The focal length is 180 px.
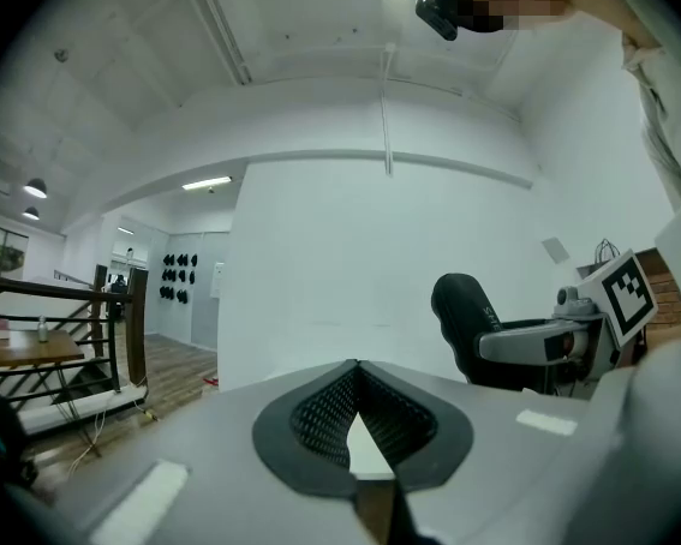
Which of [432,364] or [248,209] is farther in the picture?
[248,209]

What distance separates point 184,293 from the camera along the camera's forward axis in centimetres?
309.4

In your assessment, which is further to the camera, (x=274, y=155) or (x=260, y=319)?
(x=274, y=155)

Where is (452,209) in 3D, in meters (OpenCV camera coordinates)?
(0.693, -0.402, 0.986)

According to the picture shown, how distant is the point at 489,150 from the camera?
3.258 ft

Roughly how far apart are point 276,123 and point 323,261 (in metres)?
1.197

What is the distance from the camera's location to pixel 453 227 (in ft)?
3.167

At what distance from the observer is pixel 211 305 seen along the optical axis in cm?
301.2

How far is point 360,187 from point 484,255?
2.861ft

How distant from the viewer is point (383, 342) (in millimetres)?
882

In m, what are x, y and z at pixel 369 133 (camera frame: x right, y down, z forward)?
(0.184, -0.960, 1.070)

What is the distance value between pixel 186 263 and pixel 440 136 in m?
4.539

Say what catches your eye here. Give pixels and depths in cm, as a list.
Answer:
- case (463,327): 15.0 cm

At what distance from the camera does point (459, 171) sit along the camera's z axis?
1.034 meters

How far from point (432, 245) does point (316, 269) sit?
672mm

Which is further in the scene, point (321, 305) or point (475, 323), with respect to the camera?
point (321, 305)

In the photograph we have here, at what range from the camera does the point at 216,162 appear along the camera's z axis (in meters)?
1.144

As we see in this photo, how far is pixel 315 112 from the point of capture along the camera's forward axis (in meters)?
1.155
